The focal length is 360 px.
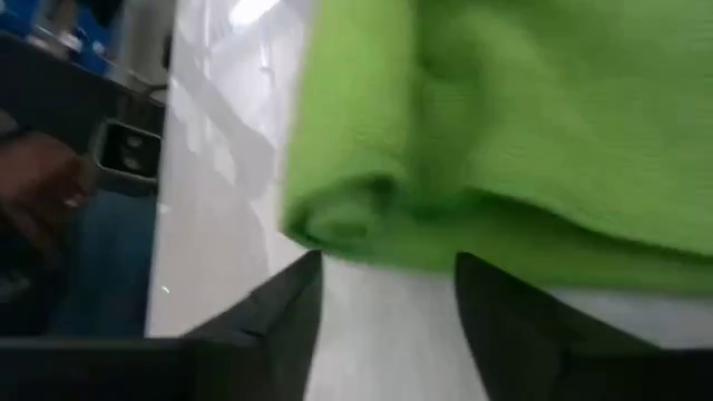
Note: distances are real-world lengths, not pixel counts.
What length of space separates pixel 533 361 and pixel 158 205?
0.28m

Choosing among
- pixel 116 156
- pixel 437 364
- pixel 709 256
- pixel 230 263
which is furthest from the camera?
pixel 116 156

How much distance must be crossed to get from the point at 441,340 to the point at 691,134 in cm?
9.0

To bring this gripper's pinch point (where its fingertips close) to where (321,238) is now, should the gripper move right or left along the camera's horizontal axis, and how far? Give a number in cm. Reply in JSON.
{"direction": "left", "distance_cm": 2.2}

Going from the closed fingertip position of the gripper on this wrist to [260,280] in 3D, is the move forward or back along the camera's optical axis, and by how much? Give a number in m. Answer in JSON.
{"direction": "forward", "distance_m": 0.072}

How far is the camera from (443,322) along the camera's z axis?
11.9 centimetres

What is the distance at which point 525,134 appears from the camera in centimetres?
10.8

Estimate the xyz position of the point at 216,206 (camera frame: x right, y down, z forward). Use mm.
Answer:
(-88, 3, 226)

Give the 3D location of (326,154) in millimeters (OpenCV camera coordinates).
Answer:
(-9, -14, 102)

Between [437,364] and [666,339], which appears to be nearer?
[666,339]

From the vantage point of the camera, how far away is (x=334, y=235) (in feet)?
0.38

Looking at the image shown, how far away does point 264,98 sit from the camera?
0.22 metres

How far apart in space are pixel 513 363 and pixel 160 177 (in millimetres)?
286

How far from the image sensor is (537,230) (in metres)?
0.11

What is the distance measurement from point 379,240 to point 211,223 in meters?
0.14

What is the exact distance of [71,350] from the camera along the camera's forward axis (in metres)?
0.03

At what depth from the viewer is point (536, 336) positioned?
2.54 inches

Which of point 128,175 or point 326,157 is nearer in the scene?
point 326,157

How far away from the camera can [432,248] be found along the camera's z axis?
0.405 ft

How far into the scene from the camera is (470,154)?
4.63 inches

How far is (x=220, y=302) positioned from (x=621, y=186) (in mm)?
189

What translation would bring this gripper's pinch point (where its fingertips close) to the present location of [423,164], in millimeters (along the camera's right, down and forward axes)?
(13, -32, 20)

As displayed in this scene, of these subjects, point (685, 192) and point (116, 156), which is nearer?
point (685, 192)

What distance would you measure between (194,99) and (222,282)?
0.16m

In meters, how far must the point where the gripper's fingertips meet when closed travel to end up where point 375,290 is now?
0.03

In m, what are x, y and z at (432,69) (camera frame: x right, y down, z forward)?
(0.030, -0.052, 0.142)

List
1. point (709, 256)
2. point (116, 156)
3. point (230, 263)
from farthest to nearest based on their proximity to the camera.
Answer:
point (116, 156)
point (230, 263)
point (709, 256)
